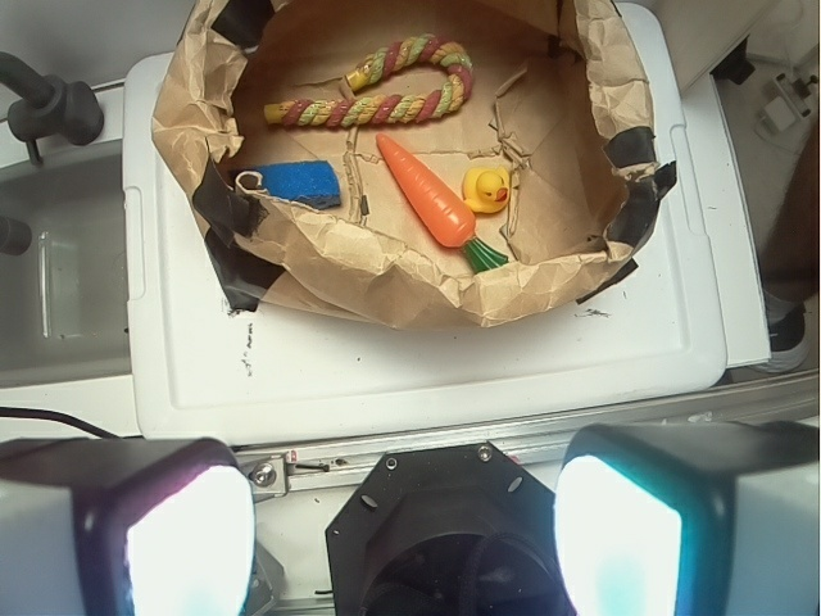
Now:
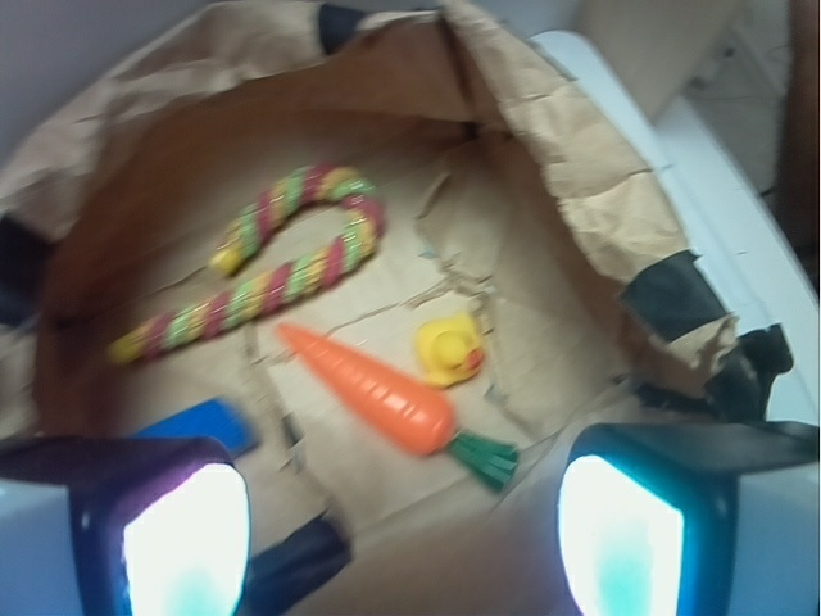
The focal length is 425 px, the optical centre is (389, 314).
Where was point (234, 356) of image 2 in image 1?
[341, 145]
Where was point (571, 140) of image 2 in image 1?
[607, 48]
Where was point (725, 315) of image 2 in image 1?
[654, 161]
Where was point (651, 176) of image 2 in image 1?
[646, 85]
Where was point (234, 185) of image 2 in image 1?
[379, 29]
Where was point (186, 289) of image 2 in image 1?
[320, 91]
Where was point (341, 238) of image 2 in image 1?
[439, 91]
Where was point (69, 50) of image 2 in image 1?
out of view
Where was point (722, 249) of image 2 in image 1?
[695, 195]
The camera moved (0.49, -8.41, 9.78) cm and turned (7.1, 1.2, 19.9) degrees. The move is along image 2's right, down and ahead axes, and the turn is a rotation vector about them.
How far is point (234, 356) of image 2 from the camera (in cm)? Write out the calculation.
In image 1: (341, 145)
Lens distortion: small
Without the rotation = (341, 145) rotated by (-7.1, -1.2, -19.9) degrees = (290, 229)
Parallax in y = 229 - 356 = -127 px
Pixels from centre = 229 - 314 = -85 px
Depth = (focal length * move down - pixels from centre * move ahead) / parallax = (425 * (-8.41) - (-85) * 9.78) / (-127) = (-3574.25 - (-831.3)) / (-127) = -2742.95 / (-127) = 21.6 cm
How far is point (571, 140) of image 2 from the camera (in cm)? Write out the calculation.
In image 1: (607, 48)
Lens distortion: too large to triangulate
Estimated depth ~ 12.0 cm
